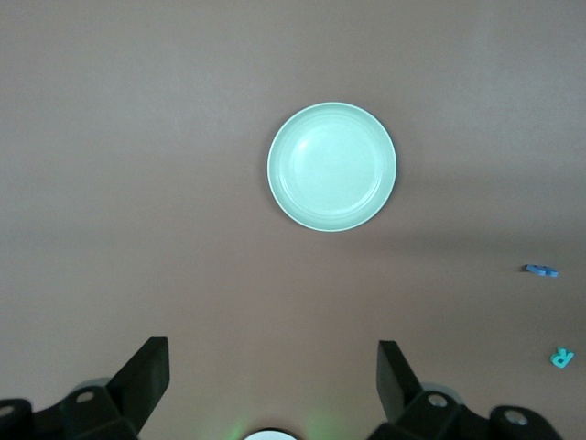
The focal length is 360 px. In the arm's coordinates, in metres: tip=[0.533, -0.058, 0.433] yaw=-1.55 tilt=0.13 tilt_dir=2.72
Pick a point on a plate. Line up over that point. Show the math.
Plate: at (332, 159)
Going straight down, the gripper lands at: (303, 208)
Gap right in the image ≈ 0.048 m
Gap up in the image ≈ 0.078 m
Image right, in the arm's axes = (cos(yaw), sin(yaw)) = (cos(-1.55), sin(-1.55)) = (0.021, -1.000)
Image up, in the arm's axes = (-sin(yaw), cos(yaw)) = (1.000, 0.021)
Move = gap right × image right + gap up × image up = 0.048 × (0.021, -1.000) + 0.078 × (1.000, 0.021) = (0.079, -0.046) m
New position = tip + move = (0.533, -0.058) + (0.079, -0.046) = (0.612, -0.104) m
Length of the move = √(0.079² + (-0.046)²) = 0.091 m
Already lined up (within 0.02 m)? 0.091 ≥ 0.02, so no
